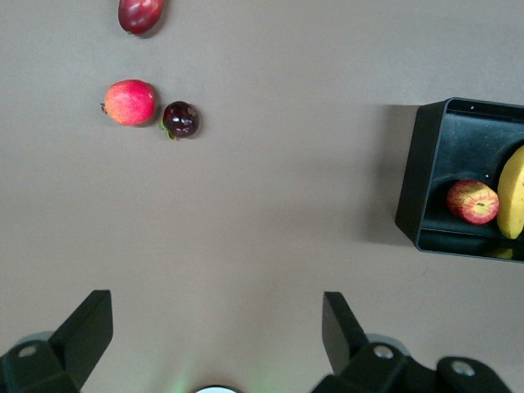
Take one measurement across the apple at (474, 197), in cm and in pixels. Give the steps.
Real span ≈ 6.6 cm
Edge pixels: (464, 219), (482, 183)
Apparent span = √((482 − 464)² + (219 − 183)²) = 40 px
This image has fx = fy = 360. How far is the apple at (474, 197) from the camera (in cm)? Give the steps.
Distance = focal length × real span / apparent span = 360 × 6.6 / 40 = 59.4 cm
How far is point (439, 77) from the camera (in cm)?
61.5
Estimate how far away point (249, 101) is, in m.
0.623
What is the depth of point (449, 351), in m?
0.703
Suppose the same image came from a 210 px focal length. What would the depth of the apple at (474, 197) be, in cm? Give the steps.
Distance = focal length × real span / apparent span = 210 × 6.6 / 40 = 34.6 cm
